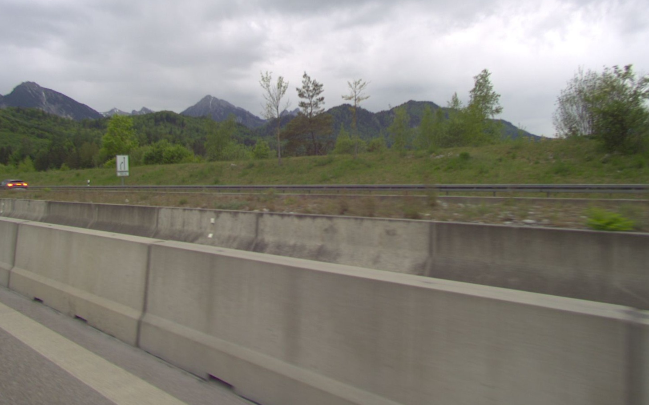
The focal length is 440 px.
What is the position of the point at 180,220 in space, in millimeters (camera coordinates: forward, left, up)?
(9975, 3303, -395)

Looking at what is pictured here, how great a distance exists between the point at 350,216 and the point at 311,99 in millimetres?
36670

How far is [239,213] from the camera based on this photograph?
8791mm

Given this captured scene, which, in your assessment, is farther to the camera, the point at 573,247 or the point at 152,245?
the point at 152,245

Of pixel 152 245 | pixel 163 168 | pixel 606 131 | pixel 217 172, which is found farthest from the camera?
pixel 163 168

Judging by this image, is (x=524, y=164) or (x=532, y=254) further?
(x=524, y=164)

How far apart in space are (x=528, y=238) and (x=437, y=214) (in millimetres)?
1588

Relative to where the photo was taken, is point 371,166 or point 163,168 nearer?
point 371,166

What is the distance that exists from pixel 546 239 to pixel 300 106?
3833 cm

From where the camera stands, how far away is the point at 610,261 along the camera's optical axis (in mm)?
5110

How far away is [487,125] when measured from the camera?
110ft

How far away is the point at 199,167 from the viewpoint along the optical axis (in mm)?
44443

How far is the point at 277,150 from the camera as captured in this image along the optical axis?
3708 centimetres

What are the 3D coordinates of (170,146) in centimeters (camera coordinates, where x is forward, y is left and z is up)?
(5730, 2054, 721)

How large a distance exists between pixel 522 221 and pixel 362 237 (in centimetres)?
223

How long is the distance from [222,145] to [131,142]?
37.1 ft

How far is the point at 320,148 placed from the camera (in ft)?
151

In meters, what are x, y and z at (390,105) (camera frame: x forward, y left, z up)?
(40.67, -5.93, 8.61)

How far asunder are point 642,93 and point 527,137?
30.0ft

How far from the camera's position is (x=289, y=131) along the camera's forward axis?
4208 cm

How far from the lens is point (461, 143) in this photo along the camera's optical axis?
112ft

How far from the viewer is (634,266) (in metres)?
4.99

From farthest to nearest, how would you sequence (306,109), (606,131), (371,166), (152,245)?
(306,109) → (371,166) → (606,131) → (152,245)
